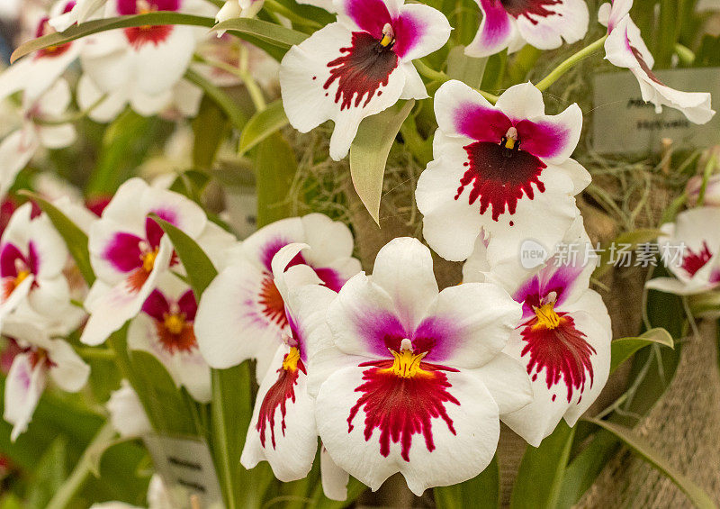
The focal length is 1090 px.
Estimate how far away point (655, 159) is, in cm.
50.1
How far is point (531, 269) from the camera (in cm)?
39.9
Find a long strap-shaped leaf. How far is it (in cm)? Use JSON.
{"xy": [109, 26], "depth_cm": 44.3}
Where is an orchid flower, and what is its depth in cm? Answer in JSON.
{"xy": [289, 383], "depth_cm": 41.3}
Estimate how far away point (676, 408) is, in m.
0.510
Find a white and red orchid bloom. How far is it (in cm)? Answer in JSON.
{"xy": [413, 373], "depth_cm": 38.6}
